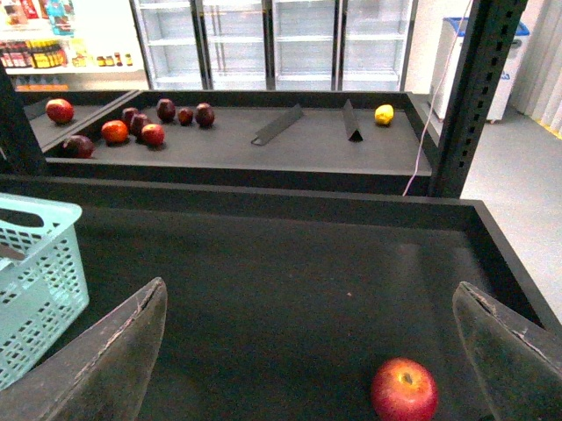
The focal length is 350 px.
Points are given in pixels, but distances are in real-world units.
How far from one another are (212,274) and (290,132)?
76.7cm

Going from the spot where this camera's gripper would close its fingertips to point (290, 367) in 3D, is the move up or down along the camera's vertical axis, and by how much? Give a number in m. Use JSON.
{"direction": "down", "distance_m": 0.204}

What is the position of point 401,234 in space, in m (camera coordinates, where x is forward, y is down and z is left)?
(0.775, 0.044, -0.267)

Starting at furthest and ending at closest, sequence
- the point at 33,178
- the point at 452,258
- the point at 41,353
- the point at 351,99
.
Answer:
the point at 351,99 > the point at 33,178 > the point at 452,258 > the point at 41,353

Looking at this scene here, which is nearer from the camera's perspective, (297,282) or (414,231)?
(297,282)

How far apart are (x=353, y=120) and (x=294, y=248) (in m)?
0.712

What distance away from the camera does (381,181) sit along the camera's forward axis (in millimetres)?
865

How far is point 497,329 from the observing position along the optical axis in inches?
3.20

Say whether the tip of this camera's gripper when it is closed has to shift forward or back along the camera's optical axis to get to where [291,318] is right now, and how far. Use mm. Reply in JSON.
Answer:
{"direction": "forward", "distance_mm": 490}

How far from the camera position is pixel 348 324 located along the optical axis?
0.577 metres

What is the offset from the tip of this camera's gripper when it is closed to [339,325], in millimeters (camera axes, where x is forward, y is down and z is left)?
(475, 161, -88)

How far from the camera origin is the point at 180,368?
514 millimetres

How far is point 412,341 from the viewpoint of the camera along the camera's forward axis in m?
0.546

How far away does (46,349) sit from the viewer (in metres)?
0.525

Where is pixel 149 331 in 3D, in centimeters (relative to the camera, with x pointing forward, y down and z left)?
(8.6, 2.9, 3.2)

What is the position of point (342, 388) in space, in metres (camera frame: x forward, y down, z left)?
(0.484, 0.243, -0.085)

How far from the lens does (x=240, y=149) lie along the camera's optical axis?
3.846ft

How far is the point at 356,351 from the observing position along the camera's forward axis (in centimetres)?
53.5

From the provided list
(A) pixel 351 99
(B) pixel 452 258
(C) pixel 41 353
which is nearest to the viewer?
(C) pixel 41 353

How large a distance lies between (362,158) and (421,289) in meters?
0.550

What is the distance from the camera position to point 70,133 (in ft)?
3.800

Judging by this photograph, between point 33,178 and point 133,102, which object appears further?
point 133,102

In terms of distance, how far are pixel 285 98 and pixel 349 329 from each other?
3.834 feet

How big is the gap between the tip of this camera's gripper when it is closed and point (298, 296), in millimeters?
545

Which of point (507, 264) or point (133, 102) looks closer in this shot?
point (507, 264)

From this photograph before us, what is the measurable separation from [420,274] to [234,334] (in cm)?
36.8

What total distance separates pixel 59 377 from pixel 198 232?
0.742 m
